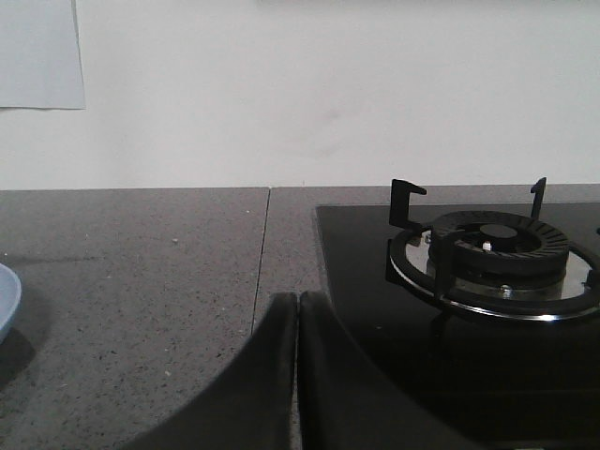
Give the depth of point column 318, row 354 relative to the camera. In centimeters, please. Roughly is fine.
9 centimeters
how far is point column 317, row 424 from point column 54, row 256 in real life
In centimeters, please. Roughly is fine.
46 centimeters
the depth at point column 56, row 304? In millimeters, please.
370 millimeters
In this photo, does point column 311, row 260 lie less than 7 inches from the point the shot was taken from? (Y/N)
N
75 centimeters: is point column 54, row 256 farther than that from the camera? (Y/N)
N
